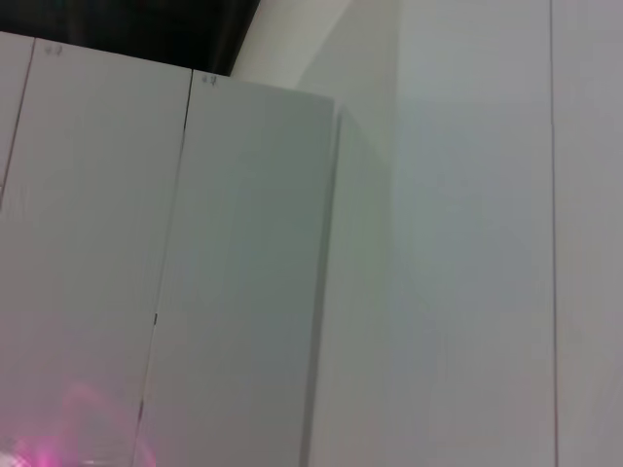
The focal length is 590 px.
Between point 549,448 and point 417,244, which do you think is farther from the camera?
point 417,244

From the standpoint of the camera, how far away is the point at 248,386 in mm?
1247

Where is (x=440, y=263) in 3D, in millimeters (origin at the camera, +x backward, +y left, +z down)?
(-862, -179, 40)

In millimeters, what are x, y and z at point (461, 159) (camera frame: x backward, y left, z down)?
(-853, -208, -111)

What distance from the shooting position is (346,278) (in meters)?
1.219

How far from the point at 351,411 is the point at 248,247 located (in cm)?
43.5

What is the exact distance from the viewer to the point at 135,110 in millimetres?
1330

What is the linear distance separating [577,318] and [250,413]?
805 mm

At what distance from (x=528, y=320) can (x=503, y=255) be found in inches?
3.65

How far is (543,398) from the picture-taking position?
0.629 m

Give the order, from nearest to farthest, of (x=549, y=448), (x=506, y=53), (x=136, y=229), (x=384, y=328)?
1. (x=549, y=448)
2. (x=506, y=53)
3. (x=384, y=328)
4. (x=136, y=229)

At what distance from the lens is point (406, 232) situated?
98.1 cm

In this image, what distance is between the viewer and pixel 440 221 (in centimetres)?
88.2

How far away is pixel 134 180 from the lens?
4.208ft

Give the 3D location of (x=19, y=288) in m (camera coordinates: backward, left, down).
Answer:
(-1.169, 0.586, 0.104)

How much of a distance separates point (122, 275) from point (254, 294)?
278mm

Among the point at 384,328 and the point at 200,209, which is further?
the point at 200,209

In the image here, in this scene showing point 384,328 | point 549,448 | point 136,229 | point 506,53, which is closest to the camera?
point 549,448

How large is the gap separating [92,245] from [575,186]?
949 millimetres

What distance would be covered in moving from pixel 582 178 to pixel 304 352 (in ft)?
2.646

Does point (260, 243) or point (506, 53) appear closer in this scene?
point (506, 53)

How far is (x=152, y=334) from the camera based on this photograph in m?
1.219

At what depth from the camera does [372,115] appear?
4.001 feet
